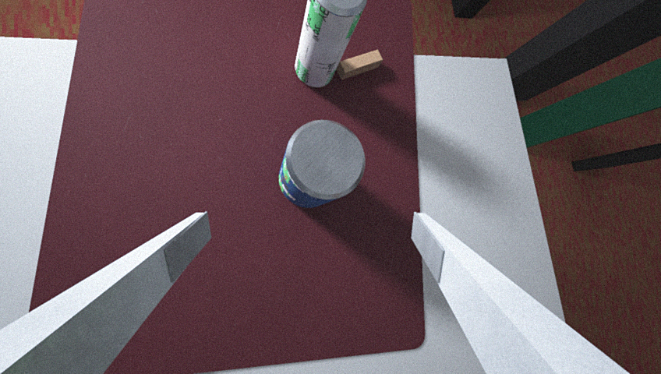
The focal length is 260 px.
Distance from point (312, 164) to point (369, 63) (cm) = 21.5
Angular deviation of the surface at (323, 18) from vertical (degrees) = 0
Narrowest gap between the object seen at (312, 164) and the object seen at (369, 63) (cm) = 11.5
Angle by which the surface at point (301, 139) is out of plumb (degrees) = 89
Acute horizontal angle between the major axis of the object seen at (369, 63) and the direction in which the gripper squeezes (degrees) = 26
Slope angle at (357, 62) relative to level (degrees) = 1
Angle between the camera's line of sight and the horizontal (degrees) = 73
